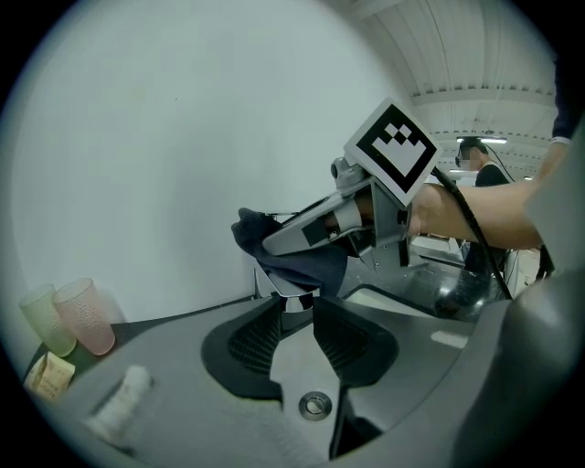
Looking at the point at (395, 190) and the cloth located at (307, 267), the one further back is the cloth located at (307, 267).
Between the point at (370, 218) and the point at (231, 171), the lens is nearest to the point at (370, 218).
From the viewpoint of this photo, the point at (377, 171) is eighty-three millimetres away.
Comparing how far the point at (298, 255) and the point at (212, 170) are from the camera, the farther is the point at (212, 170).
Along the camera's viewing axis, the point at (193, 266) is two hundred two millimetres out.
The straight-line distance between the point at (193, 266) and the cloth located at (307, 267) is one hundred ninety-eight millimetres.
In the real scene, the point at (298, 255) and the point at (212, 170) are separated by two hundred millimetres, point to point.
